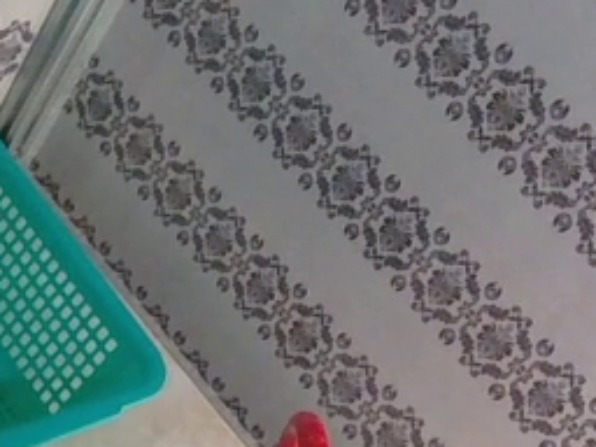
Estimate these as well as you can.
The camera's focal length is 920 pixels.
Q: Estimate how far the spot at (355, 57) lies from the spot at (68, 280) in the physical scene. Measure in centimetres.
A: 28.8 cm.
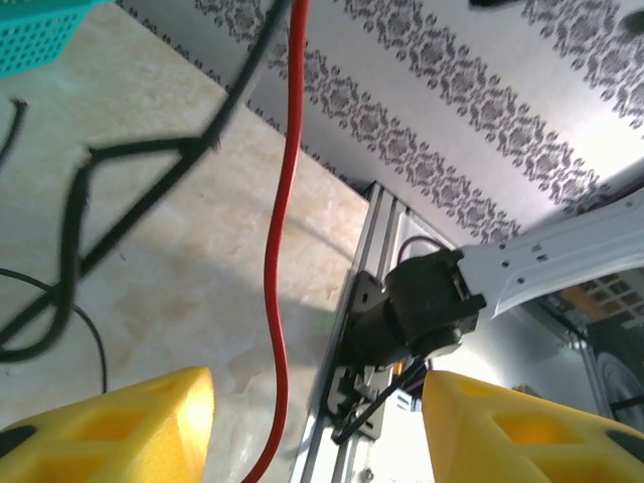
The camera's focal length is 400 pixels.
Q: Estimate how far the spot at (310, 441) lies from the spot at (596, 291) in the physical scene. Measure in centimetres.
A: 69.2 cm.
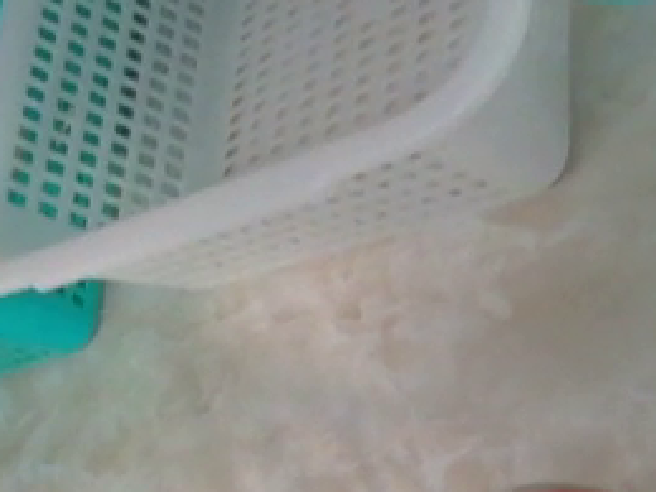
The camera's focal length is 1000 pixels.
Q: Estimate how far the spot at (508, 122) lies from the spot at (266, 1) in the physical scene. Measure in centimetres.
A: 24.0 cm.
